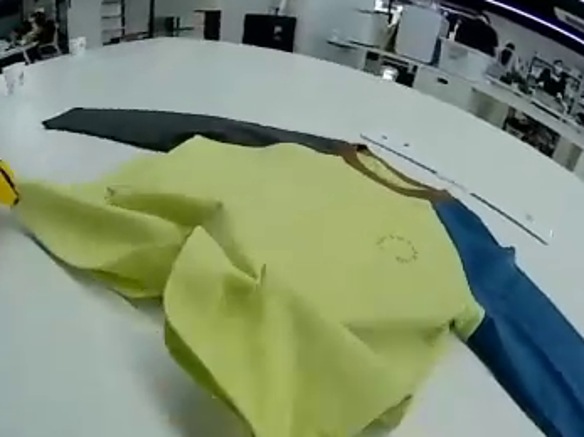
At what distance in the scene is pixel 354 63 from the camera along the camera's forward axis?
2.895 meters

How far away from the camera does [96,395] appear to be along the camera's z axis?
14.3 centimetres

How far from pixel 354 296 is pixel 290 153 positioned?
216mm

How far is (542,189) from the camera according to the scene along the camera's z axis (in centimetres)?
53.5

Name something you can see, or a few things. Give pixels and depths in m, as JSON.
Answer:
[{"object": "blue sleeve", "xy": [559, 365], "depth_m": 0.199}]

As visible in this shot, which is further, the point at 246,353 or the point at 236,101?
the point at 236,101

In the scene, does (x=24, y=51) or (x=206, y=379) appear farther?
(x=24, y=51)

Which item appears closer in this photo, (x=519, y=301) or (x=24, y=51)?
(x=519, y=301)

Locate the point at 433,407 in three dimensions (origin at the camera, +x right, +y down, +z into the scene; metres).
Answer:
(0.083, 0.101, 0.167)

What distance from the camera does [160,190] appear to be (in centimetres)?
27.4

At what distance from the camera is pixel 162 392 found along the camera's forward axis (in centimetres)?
15.3

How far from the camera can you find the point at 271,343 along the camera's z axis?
0.145 meters

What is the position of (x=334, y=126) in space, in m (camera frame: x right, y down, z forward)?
(0.064, -0.140, 0.525)

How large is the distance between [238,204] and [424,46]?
2.309 meters

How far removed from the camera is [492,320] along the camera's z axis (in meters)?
0.211

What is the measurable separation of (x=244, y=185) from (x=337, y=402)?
0.223 metres

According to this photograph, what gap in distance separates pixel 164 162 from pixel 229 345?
235mm

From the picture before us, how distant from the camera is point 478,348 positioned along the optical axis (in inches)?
8.08
